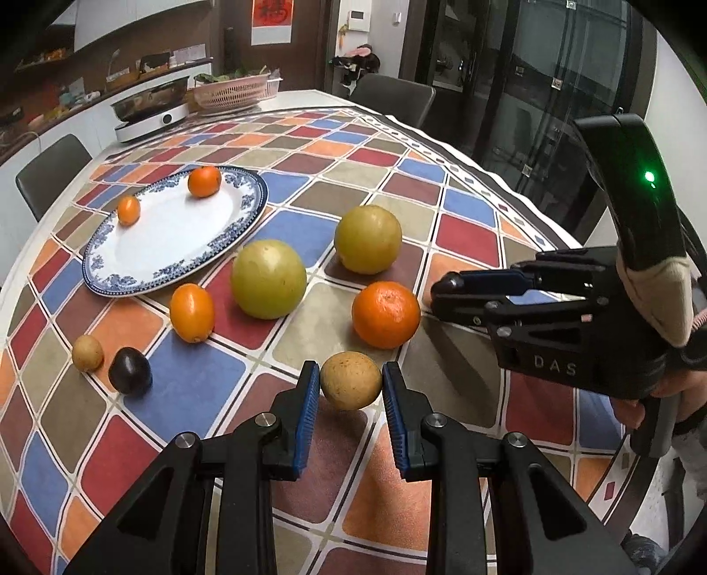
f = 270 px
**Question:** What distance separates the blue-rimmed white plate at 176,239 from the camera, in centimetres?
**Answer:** I'd say 21.2 centimetres.

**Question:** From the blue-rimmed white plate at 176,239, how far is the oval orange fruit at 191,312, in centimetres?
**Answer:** Close to 12.1 centimetres.

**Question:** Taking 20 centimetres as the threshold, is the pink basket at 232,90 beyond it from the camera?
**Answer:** yes

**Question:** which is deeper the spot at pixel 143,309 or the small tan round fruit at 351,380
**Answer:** The spot at pixel 143,309 is deeper.

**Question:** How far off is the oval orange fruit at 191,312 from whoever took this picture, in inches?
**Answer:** About 5.5 inches from the camera.

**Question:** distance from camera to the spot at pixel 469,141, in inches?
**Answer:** 50.7 inches, roughly.

